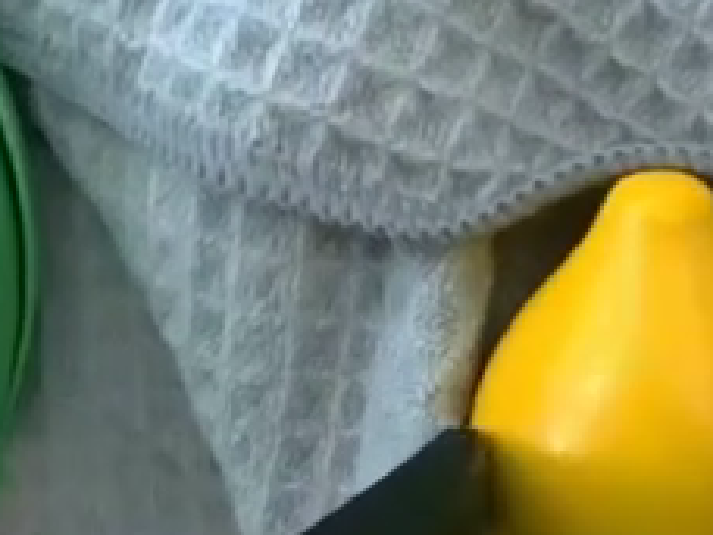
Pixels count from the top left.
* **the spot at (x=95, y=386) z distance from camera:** 15 cm
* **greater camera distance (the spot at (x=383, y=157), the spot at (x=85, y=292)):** the spot at (x=85, y=292)
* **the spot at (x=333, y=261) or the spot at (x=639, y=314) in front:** the spot at (x=639, y=314)
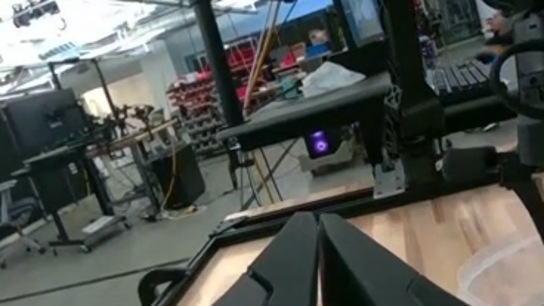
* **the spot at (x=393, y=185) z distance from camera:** 79 cm
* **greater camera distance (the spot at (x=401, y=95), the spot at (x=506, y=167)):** the spot at (x=401, y=95)
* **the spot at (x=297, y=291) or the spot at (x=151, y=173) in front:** the spot at (x=297, y=291)
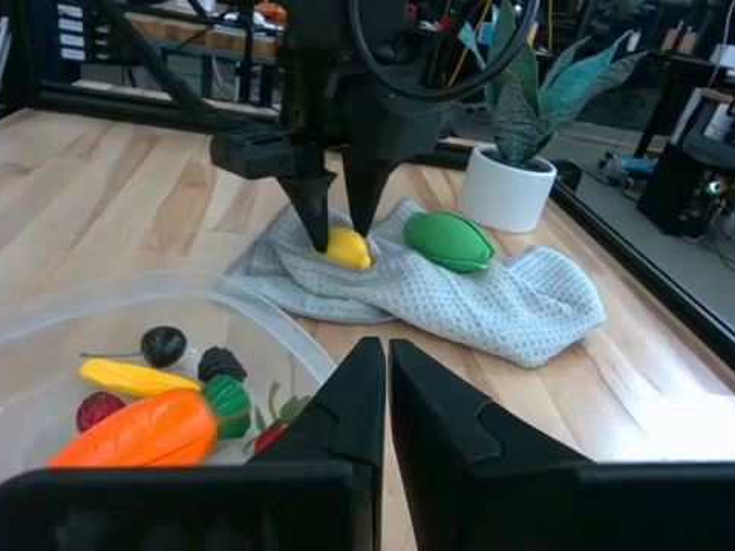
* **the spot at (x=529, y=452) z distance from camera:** 6 cm
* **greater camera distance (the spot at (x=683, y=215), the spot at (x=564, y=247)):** the spot at (x=683, y=215)
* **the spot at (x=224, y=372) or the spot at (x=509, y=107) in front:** the spot at (x=224, y=372)
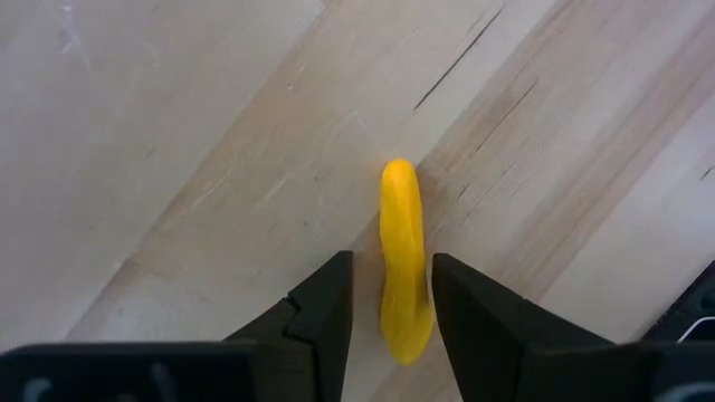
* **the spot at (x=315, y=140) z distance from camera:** 10 cm
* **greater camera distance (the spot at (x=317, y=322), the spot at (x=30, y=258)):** the spot at (x=30, y=258)
